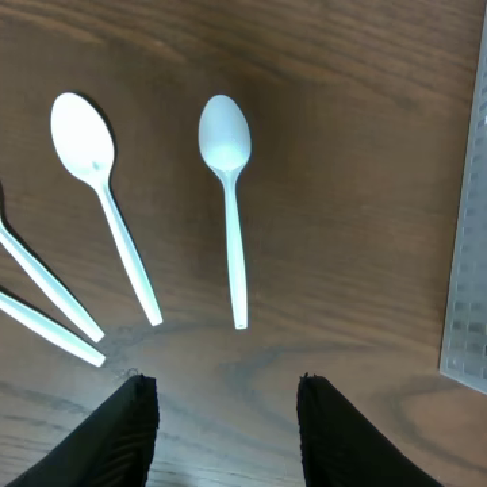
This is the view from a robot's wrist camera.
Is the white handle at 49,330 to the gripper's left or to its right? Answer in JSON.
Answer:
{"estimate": "left"}
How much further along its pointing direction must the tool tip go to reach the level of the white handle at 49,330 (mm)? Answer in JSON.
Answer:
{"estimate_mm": 167}
